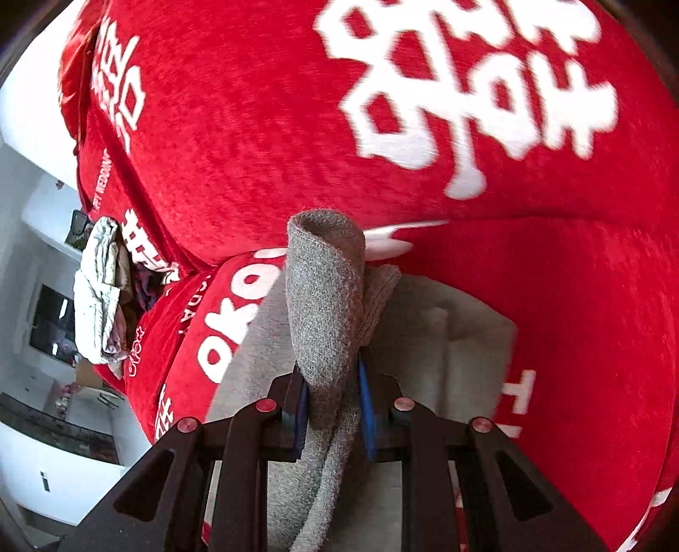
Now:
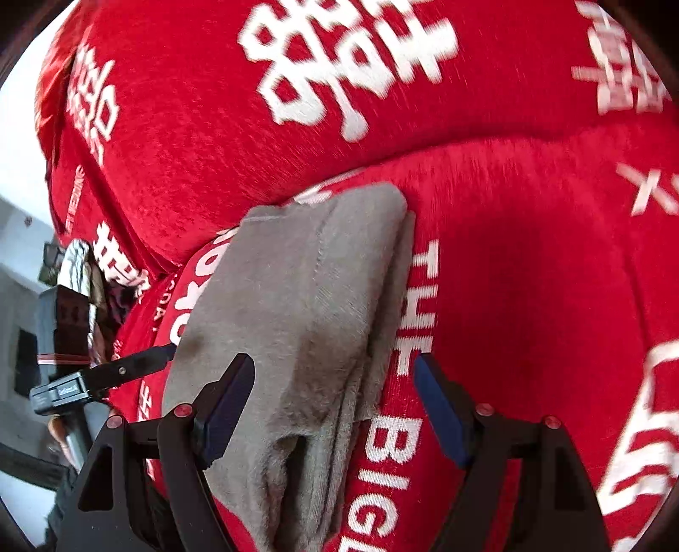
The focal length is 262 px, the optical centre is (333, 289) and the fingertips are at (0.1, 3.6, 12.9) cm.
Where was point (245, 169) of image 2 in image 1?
[307, 201]
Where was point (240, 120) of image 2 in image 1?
[308, 140]
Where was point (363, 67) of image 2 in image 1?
[502, 112]
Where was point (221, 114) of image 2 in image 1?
[280, 127]
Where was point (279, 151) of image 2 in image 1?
[358, 191]
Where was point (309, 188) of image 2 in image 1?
[381, 228]
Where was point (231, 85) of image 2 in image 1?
[298, 89]
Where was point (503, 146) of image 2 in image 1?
[614, 241]
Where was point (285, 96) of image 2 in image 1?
[381, 122]
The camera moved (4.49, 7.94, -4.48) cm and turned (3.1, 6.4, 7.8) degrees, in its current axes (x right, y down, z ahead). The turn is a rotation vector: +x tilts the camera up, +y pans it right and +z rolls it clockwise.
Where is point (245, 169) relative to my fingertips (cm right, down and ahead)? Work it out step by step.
Match in image 1: (307, 201)
Lens distortion: too large to triangulate
Depth ≈ 27.6 cm
Right of the camera ≈ -10.5 cm
Down from the camera ≈ -14.4 cm
From the fingertips = (right, down, depth) - fingertips = (-10.5, -14.4, 27.6) - (0.1, 3.6, 12.9) = (-10.6, -18.0, 14.7) cm
Between the fingers? no
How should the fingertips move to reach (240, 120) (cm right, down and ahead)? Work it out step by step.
Match in image 1: (308, 140)
Lens distortion: too large to triangulate
Depth ≈ 21.8 cm
Right of the camera ≈ -9.6 cm
Down from the camera ≈ -17.6 cm
From the fingertips = (right, down, depth) - fingertips = (-9.6, -17.6, 21.8) - (0.1, 3.6, 12.9) = (-9.7, -21.2, 8.9) cm
Between the fingers? no
